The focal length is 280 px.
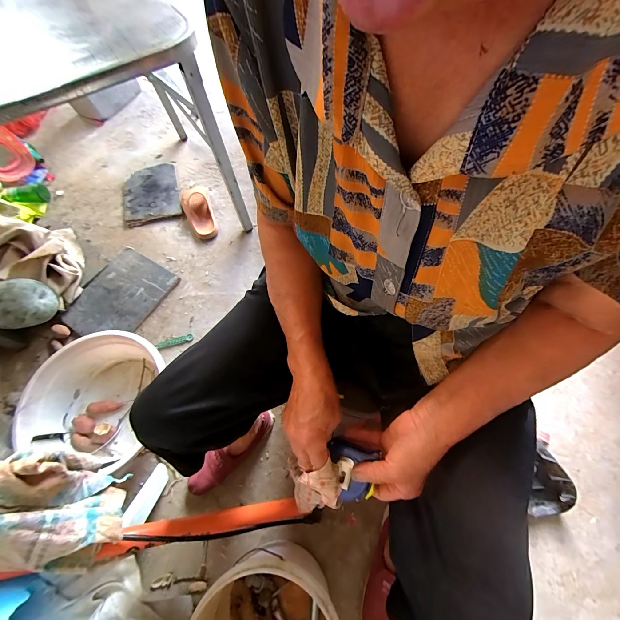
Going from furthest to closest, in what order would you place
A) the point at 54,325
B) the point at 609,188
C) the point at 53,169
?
the point at 53,169
the point at 54,325
the point at 609,188

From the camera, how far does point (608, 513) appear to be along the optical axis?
2.078ft

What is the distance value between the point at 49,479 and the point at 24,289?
633 millimetres

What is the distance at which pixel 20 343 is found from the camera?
2.755ft

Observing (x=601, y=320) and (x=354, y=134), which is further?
(x=601, y=320)

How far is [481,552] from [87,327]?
3.266ft

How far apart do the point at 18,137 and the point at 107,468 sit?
148.3 centimetres

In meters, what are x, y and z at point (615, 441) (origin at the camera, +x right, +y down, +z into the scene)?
(0.748, 0.323, 0.693)

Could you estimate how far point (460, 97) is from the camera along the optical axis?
145mm

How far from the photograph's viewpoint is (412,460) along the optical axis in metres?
0.303

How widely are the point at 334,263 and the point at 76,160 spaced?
1468 mm

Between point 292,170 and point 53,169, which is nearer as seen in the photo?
point 292,170

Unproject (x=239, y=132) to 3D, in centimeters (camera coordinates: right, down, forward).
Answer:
(-6.5, -16.3, 26.0)

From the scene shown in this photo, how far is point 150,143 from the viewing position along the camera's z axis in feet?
4.028

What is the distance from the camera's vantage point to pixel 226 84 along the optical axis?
23.4 cm

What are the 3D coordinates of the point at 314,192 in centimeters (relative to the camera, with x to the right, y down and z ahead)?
(0.4, -10.4, 25.1)

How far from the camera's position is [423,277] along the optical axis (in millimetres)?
234

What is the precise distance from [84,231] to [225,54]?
108.7 cm

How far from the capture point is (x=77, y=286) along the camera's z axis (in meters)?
0.872

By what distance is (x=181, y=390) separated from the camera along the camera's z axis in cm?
32.6

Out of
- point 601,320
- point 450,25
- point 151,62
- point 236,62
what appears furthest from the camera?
point 151,62

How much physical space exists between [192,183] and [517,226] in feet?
3.846

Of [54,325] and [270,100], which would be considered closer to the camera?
[270,100]
